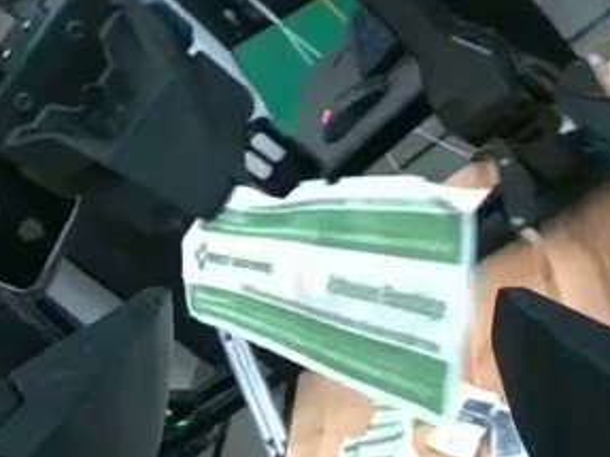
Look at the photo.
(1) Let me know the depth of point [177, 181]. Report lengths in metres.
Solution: 0.170
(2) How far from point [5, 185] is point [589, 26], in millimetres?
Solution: 2924
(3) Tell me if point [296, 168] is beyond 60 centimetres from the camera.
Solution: no
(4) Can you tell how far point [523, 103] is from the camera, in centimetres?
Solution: 55.7
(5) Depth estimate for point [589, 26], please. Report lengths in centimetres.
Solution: 275.2
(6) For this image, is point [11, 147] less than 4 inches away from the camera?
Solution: no
